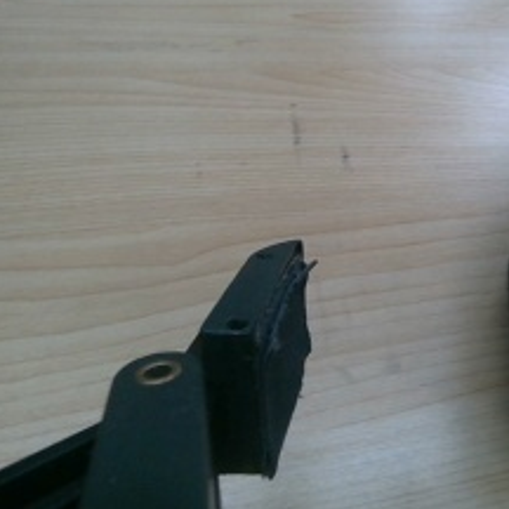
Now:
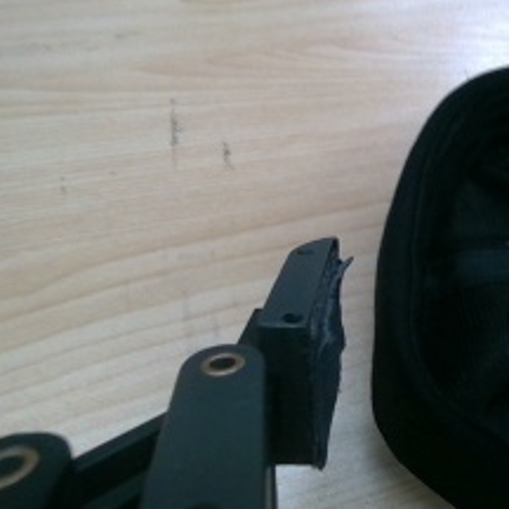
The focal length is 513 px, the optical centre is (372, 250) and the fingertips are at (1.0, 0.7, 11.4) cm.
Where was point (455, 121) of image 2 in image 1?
out of view
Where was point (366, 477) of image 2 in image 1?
[486, 459]
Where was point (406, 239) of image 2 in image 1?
out of view
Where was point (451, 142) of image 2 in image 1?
out of view
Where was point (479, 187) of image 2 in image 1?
out of view
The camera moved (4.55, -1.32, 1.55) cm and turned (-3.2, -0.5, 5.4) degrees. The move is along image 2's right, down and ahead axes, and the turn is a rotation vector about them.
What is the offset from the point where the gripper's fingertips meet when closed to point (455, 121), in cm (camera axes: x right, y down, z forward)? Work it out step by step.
Match in image 1: out of view, so can't triangulate
Estimated depth ≈ 16.6 cm
Right of the camera = (x - centre x) * depth / focal length = (455 - 372) * 16.6 / 513 = 2.7 cm
Down from the camera = (y - centre y) * depth / focal length = (121 - 250) * 16.6 / 513 = -4.2 cm
From the fingertips = (right, down, depth) - fingertips = (2.7, -4.2, 16.6) - (1.0, 0.7, 11.4) = (1.7, -4.9, 5.2) cm
If I closed now, would that point be between the fingertips? no
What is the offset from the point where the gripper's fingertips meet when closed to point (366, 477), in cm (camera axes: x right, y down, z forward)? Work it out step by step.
Match in image 1: (486, 459)
Lens distortion: small
With the camera's turn undone = (486, 459) rotated by (3.2, 0.5, -5.4) degrees = (506, 415)
Disparity in x = 506 - 366 = 140 px
Pixels from centre = 506 - 372 = 134 px
Depth = (focal length * move right - pixels from centre * move ahead) / disparity = (513 * 4.55 - 134 * 1.55) / 140 = (2334.15 - 207.7) / 140 = 2126.45 / 140 = 15.2 cm
Right of the camera = (x - centre x) * depth / focal length = (366 - 372) * 15.2 / 513 = -0.2 cm
Down from the camera = (y - centre y) * depth / focal length = (477 - 250) * 15.2 / 513 = 6.7 cm
From the fingertips = (right, down, depth) - fingertips = (-0.2, 6.7, 15.2) - (1.0, 0.7, 11.4) = (-1.2, 6.0, 3.8) cm
If I closed now, would that point be between the fingertips? no
